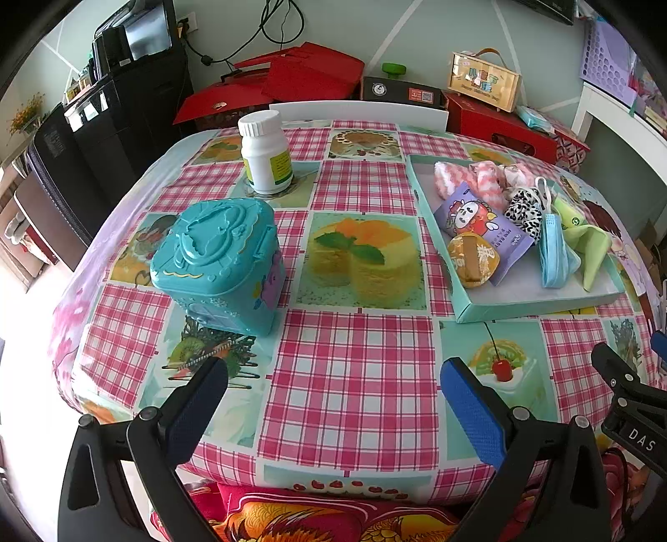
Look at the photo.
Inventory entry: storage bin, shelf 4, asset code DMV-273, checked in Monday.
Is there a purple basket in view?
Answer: Yes, a purple basket is at the upper right.
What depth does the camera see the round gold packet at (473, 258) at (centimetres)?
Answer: 20.2 cm
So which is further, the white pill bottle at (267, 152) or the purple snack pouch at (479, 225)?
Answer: The white pill bottle
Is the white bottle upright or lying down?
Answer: The white bottle is standing upright.
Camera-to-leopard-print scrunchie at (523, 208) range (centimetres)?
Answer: 20.4 cm
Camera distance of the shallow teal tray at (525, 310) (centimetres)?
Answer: 18.3 cm
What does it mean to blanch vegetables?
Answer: Boil briefly, then cool in ice water
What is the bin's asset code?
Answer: The bin's asset code is DMV-273.
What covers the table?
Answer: A pink and white checked tablecloth with food pictures covers it.
